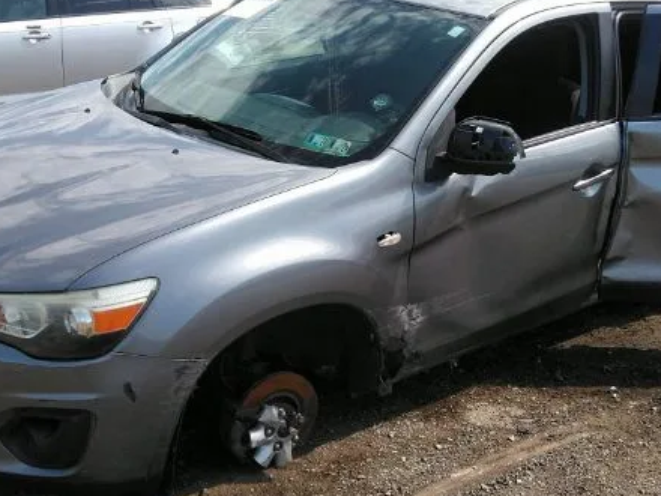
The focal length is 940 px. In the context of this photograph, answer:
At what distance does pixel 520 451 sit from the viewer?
12.0 feet

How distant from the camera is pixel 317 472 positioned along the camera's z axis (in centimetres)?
343

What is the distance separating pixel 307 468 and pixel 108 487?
81cm

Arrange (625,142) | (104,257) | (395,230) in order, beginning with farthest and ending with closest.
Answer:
(625,142) → (395,230) → (104,257)

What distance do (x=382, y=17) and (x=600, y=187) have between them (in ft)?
3.86

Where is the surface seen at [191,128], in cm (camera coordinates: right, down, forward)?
(-55, -47, 373)

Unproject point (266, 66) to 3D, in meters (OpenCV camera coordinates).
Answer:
(-0.27, -0.76, 3.97)

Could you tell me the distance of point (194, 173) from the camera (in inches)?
128

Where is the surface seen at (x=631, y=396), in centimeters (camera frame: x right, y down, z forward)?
(134, 66, 415)

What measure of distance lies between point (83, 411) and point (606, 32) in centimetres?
273

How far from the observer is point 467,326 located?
147 inches

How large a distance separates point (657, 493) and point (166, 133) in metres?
2.30

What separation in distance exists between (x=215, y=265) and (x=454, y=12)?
1.63m

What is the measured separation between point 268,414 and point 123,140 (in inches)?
47.0

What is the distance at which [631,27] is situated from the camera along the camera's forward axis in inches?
166

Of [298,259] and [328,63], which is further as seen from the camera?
[328,63]

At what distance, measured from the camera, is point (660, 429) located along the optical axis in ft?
12.7

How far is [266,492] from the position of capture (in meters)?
3.28

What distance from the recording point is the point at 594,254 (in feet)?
13.5

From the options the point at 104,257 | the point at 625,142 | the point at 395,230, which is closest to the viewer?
the point at 104,257

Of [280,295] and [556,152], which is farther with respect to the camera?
[556,152]

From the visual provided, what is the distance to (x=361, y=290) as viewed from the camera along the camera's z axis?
324cm

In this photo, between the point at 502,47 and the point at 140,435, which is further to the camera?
the point at 502,47
